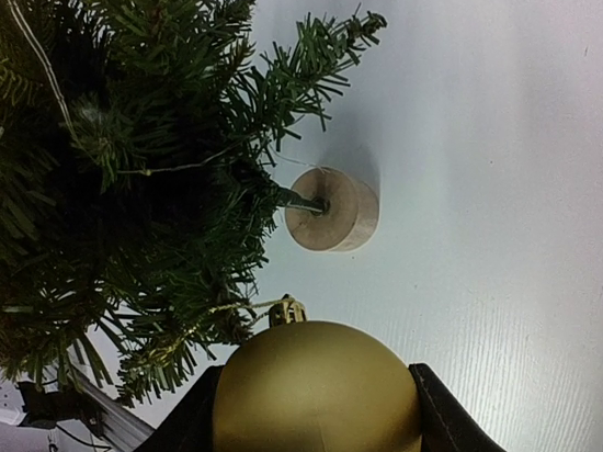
Query: If a caption for this image read 'the tree at (121, 148) is on the left, the gold ball at (318, 395) is on the right', would the caption contain an error?
Result: no
Query: If a finger tracing straight across the picture must touch the gold ball at (318, 395) before the tree at (121, 148), does it start from the right or left?
Result: right
Query: In OpenGL-style texture coordinates with v = 0 at the bottom of the image, which has the greater v, the gold ball at (318, 395) or the tree at (121, 148)?
Result: the tree
Query: Which of the gold ball at (318, 395) or the tree at (121, 148) sits with a smaller gap to the image's upper border?
Result: the tree
